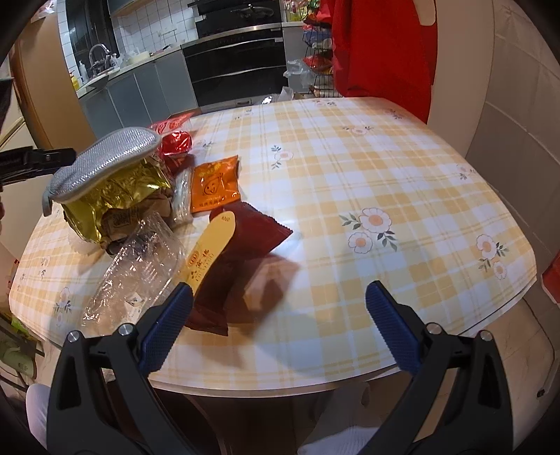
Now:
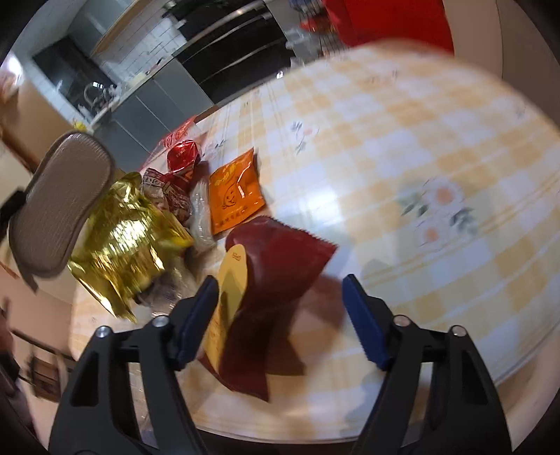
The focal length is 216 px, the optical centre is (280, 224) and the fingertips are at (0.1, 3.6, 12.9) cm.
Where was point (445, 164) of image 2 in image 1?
[383, 200]
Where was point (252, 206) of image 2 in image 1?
[229, 198]
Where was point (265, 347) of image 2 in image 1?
[225, 300]
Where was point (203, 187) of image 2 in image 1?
[188, 174]
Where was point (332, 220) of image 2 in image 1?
[289, 220]
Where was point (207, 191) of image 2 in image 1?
[191, 178]
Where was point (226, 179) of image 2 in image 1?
[210, 173]
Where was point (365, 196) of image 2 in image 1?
[317, 208]
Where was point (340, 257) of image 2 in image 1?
[291, 244]
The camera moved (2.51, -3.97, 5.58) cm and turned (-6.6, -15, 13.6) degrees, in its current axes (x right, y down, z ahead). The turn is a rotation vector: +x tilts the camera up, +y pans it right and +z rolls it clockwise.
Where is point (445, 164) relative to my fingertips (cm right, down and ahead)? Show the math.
Same point in image 1: (383, 200)
Lens distortion: too large to triangulate
Depth ≈ 15.1 cm
Right of the camera ≈ 15.3 cm
Down from the camera ≈ -5.6 cm
From the fingertips = (right, down, depth) - fingertips = (15.3, -5.6, 15.1) - (0.1, 3.6, 12.9) = (15.2, -9.2, 2.2) cm
Between the fingers? no
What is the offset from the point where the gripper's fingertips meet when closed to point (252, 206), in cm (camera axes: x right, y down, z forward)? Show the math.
Same point in image 1: (229, 198)
Lens distortion: small
Corrected for the turn = (229, 198) rotated by (6.6, 15, -13.6) degrees = (278, 180)
Shift in x = 278 - 252 = 26 px
Pixels from centre = 278 - 280 = -2 px
Depth = (focal length × move right - pixels from centre × move ahead) / shift = (216 × 2.51 - (-2) × 5.58) / 26 = (542.16 - (-11.16)) / 26 = 553.32 / 26 = 21.3 cm
Right of the camera = (x - centre x) × depth / focal length = (252 - 280) × 21.3 / 216 = -2.8 cm
Down from the camera = (y - centre y) × depth / focal length = (206 - 224) × 21.3 / 216 = -1.8 cm
From the fingertips = (right, down, depth) - fingertips = (-2.8, -1.8, 21.3) - (0.1, 3.6, 12.9) = (-2.9, -5.4, 8.4) cm
Between the fingers? no
